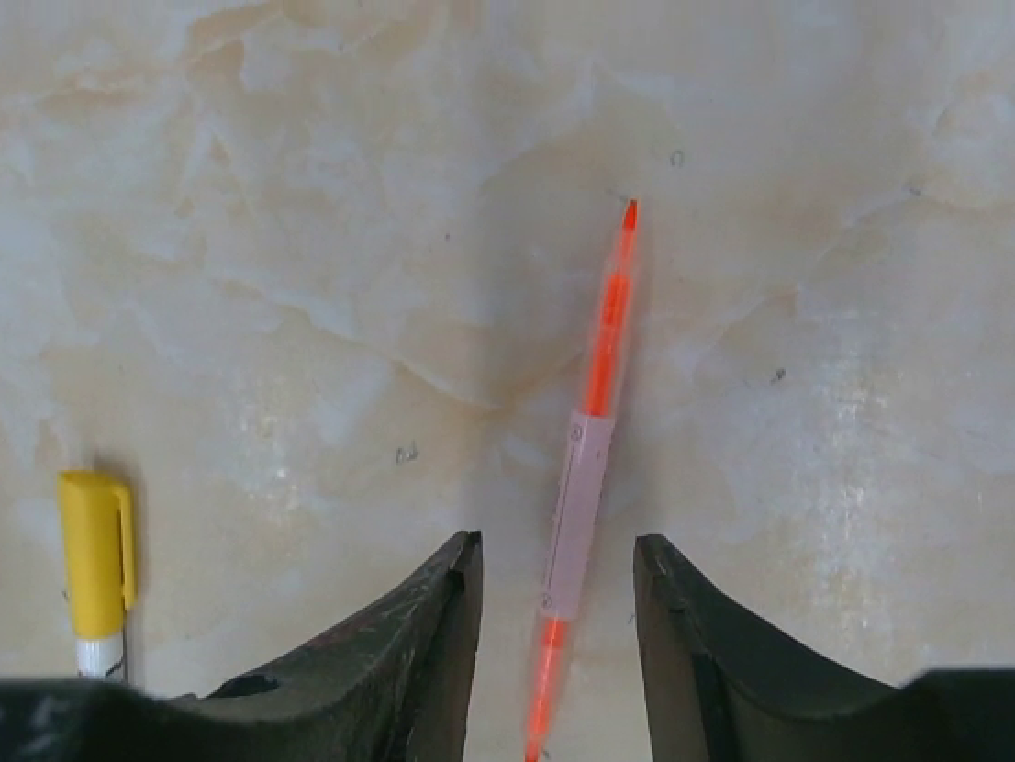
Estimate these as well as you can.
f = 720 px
1. depth from camera for the yellow cap
I need it in cm.
roughly 16.9 cm
2. Depth reading at the orange-pink pen? I need it in cm.
roughly 16.4 cm
3. What length does the yellow cap have? I need it in cm.
roughly 4.2 cm
